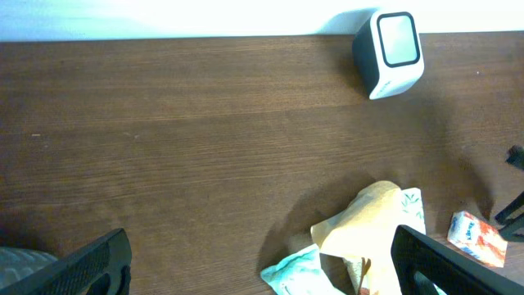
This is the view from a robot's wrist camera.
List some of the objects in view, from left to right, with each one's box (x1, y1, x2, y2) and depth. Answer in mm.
white and black box: [352, 11, 424, 99], 416 mm
small orange white box: [447, 211, 508, 267], 395 mm

